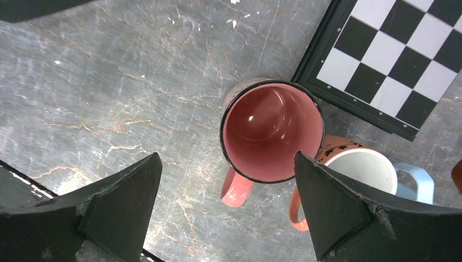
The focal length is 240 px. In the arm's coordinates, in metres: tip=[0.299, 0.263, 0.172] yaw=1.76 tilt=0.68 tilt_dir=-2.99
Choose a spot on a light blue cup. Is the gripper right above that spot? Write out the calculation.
Light blue cup: pixel (422, 196)
Spot straight below the gripper: (226, 141)
Gap right in the image ≈ 0.190 m
Gap up in the image ≈ -0.061 m
Image right, in the arm's axes = (cos(yaw), sin(yaw)) = (cos(1.76), sin(1.76)) = (-0.188, 0.982)
Image up, in the arm's axes = (-sin(yaw), cos(yaw)) = (-0.982, -0.188)
Move = gap right · image right + gap up · image up = 0.190 · (-0.188, 0.982) + (-0.061) · (-0.982, -0.188) = (0.024, 0.198) m
Goal = tip + move = (0.299, 0.263) + (0.024, 0.198) = (0.323, 0.461) m
Distance to move = √(0.024² + 0.198²) = 0.199 m
Lined up (within 0.02 m)? 0.199 ≥ 0.02, so no
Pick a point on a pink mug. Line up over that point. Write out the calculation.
Pink mug: pixel (272, 126)
Spot straight below the gripper: (226, 141)
Gap right in the image ≈ 0.060 m
Gap up in the image ≈ -0.009 m (as if seen from straight overhead; perspective puts the point's pixel above the landing spot)
Image right, in the arm's axes = (cos(yaw), sin(yaw)) = (cos(1.76), sin(1.76)) = (-0.188, 0.982)
Image up, in the arm's axes = (-sin(yaw), cos(yaw)) = (-0.982, -0.188)
Move = gap right · image right + gap up · image up = 0.060 · (-0.188, 0.982) + (-0.009) · (-0.982, -0.188) = (-0.002, 0.061) m
Goal = tip + move = (0.299, 0.263) + (-0.002, 0.061) = (0.297, 0.324) m
Distance to move = √((-0.002)² + 0.061²) = 0.061 m
Lined up to begin with (within 0.02 m)? 0.061 ≥ 0.02, so no
